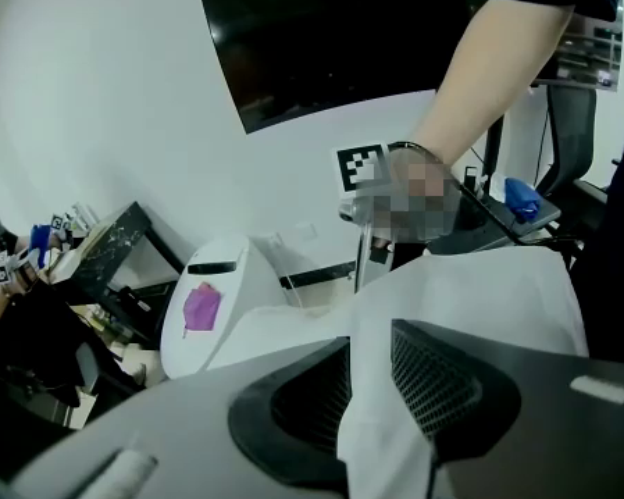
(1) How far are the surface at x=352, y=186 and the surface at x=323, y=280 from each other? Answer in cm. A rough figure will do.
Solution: 111 cm
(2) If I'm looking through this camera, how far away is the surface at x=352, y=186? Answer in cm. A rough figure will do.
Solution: 20 cm
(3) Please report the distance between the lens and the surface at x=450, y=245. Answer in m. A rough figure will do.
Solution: 0.47 m
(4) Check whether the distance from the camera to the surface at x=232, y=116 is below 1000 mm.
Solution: Yes
